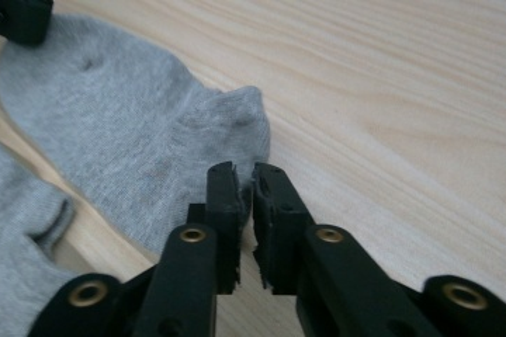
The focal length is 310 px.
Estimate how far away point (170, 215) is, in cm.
10.5
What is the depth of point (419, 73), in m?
0.15
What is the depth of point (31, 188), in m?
0.14
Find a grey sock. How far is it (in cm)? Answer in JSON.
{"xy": [134, 129], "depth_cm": 13.9}
